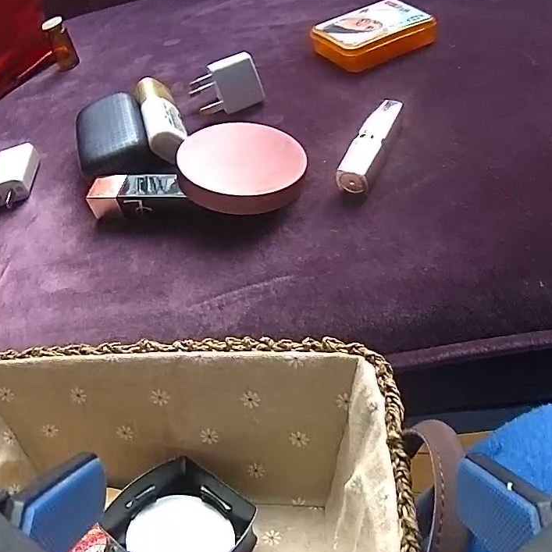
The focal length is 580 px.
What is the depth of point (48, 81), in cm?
48.1
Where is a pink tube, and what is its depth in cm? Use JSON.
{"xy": [370, 149], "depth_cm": 31.4}
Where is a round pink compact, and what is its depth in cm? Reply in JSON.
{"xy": [243, 166], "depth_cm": 31.3}
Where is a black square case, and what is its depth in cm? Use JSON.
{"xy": [183, 535], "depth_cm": 28.0}
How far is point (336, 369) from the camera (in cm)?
26.7
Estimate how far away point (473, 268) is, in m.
0.279
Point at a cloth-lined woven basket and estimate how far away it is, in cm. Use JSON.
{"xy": [190, 411], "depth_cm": 28.9}
